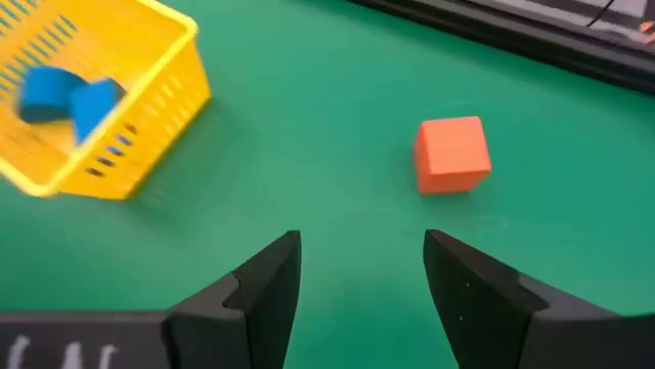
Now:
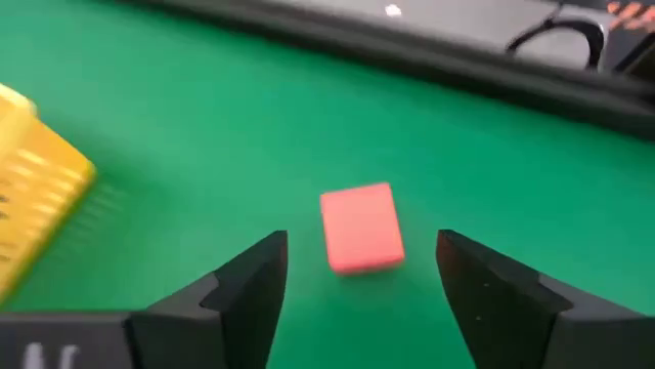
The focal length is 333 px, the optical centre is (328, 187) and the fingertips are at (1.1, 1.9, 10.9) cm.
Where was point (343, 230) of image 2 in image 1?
[440, 148]
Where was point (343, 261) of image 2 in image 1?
[439, 170]
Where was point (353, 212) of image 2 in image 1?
[448, 135]
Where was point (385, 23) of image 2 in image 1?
out of view
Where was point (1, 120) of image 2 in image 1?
[174, 43]
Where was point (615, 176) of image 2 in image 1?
out of view
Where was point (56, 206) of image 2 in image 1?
[173, 130]
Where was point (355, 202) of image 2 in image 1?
[450, 128]
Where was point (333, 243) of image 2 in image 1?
[431, 156]
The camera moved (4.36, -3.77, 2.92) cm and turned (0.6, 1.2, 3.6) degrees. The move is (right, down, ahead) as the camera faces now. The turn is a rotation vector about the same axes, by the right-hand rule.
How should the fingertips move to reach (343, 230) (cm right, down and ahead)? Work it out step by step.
Match in image 1: (440, 148)
Lens distortion: small
With the camera's turn undone = (440, 148) rotated by (-0.6, -1.2, -3.6) degrees = (430, 145)
Parallax in x = 430 - 343 = 87 px
Pixels from centre = 430 - 328 = 102 px
Depth = (focal length * move right - pixels from centre * move ahead) / parallax = (333 * 4.36 - 102 * 2.92) / 87 = (1451.88 - 297.84) / 87 = 1154.04 / 87 = 13.3 cm
Right of the camera = (x - centre x) * depth / focal length = (343 - 328) * 13.3 / 333 = 0.6 cm
Down from the camera = (y - centre y) * depth / focal length = (230 - 187) * 13.3 / 333 = 1.7 cm
Offset = (right, down, depth) - fingertips = (0.6, 1.7, 13.3) - (1.1, 1.9, 10.9) = (-0.5, -0.2, 2.4) cm
Is that point where the fingertips would close? no
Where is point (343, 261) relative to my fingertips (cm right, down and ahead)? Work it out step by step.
Match in image 1: (439, 170)
Lens distortion: small
With the camera's turn undone = (439, 170) rotated by (-0.6, -1.2, -3.6) degrees = (430, 167)
Parallax in y = 167 - 261 = -94 px
Pixels from centre = 167 - 187 = -20 px
Depth = (focal length * move down - pixels from centre * move ahead) / parallax = (333 * (-3.77) - (-20) * 2.92) / (-94) = (-1255.41 - (-58.4)) / (-94) = -1197.01 / (-94) = 12.7 cm
Right of the camera = (x - centre x) * depth / focal length = (343 - 328) * 12.7 / 333 = 0.6 cm
Down from the camera = (y - centre y) * depth / focal length = (261 - 187) * 12.7 / 333 = 2.8 cm
Offset = (right, down, depth) - fingertips = (0.6, 2.8, 12.7) - (1.1, 1.9, 10.9) = (-0.5, 0.9, 1.8) cm
Is that point where the fingertips would close? maybe
